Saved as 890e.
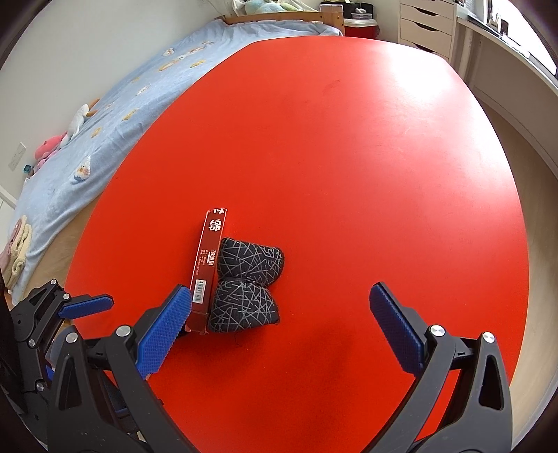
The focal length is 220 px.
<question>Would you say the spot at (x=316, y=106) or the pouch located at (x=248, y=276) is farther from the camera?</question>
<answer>The spot at (x=316, y=106)</answer>
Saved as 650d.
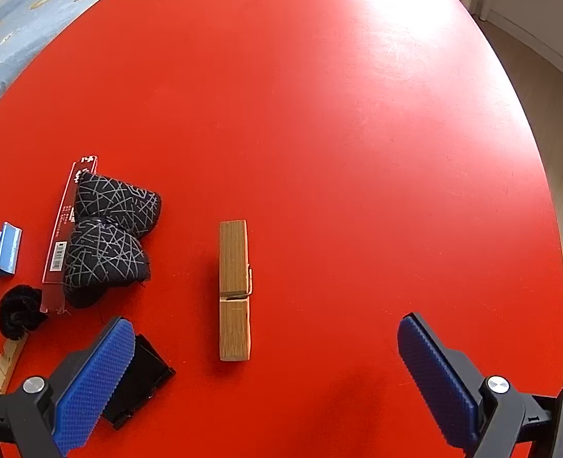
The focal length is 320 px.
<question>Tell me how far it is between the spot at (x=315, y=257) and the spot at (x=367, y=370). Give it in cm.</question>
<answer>5.5 centimetres</answer>
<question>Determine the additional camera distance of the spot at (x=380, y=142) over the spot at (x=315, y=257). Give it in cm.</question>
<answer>2.8 centimetres</answer>
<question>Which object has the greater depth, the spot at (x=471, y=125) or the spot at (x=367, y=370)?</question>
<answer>The spot at (x=471, y=125)</answer>
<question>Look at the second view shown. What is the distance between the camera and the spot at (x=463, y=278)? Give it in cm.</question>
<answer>13.2 centimetres</answer>
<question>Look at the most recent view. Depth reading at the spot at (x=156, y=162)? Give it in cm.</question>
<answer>17.1 centimetres</answer>
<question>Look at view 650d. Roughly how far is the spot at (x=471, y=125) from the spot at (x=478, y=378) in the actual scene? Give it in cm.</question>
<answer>16.7 centimetres</answer>
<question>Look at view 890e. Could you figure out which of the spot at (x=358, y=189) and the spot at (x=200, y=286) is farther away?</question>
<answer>The spot at (x=358, y=189)</answer>
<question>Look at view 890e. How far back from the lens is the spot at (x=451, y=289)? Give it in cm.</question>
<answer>10.9 centimetres</answer>
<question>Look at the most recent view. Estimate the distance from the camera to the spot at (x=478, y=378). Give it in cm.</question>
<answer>7.1 centimetres</answer>
